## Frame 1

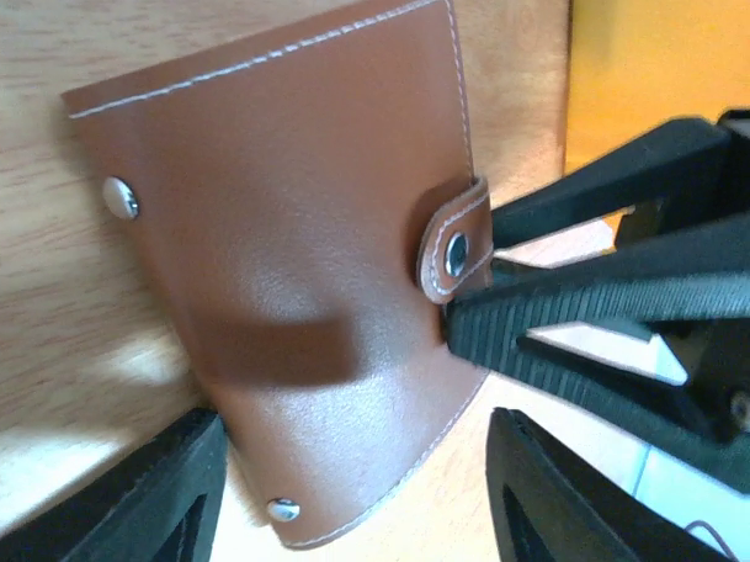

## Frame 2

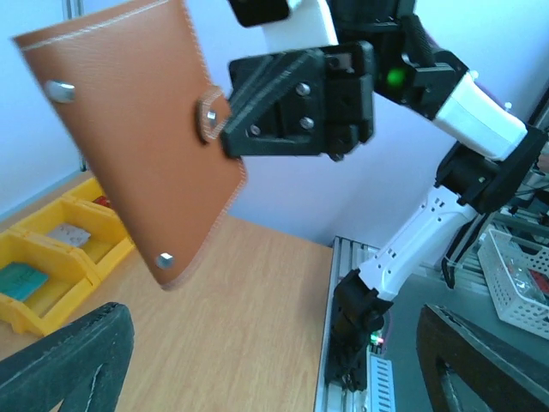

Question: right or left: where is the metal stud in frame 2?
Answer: left

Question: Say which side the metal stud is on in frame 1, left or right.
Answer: left

